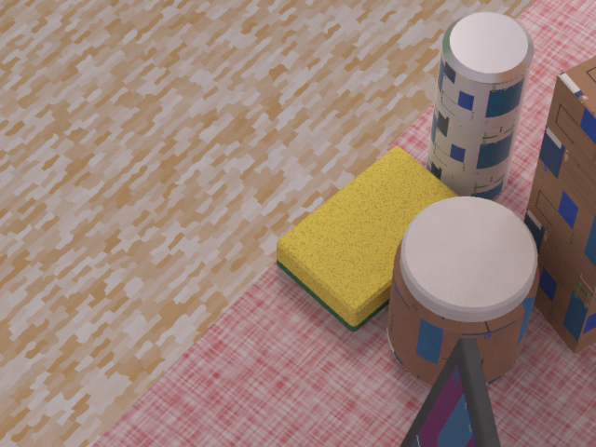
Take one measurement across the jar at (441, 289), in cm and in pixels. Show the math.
Actual size ≈ 8.0 cm
Edges: (391, 284), (533, 300)
Size in the image = √((533 - 391)² + (300 - 284)²) = 143 px
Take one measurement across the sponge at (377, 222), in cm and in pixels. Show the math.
Actual size ≈ 10.9 cm
Edges: (312, 295), (426, 169)
Size in the image = √((426 - 312)² + (295 - 169)²) = 170 px
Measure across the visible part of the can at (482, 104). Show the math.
Actual size ≈ 5.2 cm
Edges: (435, 98), (521, 110)
Size in the image = √((521 - 435)² + (110 - 98)²) = 87 px
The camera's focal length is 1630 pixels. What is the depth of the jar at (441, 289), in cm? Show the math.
Distance from the camera = focal length × actual size / size in the image = 1630 × 8.0 / 143 = 91.2 cm
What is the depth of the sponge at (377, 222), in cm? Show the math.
Distance from the camera = focal length × actual size / size in the image = 1630 × 10.9 / 170 = 104.5 cm
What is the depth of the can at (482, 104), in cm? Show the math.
Distance from the camera = focal length × actual size / size in the image = 1630 × 5.2 / 87 = 97.4 cm
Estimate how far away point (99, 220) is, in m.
2.103
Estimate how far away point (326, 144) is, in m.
2.171
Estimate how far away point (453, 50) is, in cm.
93.6
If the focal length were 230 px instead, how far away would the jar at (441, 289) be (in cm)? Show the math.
Distance from the camera = focal length × actual size / size in the image = 230 × 8.0 / 143 = 12.9 cm
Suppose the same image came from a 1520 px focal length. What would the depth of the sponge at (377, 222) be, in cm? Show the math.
Distance from the camera = focal length × actual size / size in the image = 1520 × 10.9 / 170 = 97.5 cm
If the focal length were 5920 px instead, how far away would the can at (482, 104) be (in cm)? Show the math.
Distance from the camera = focal length × actual size / size in the image = 5920 × 5.2 / 87 = 353.8 cm
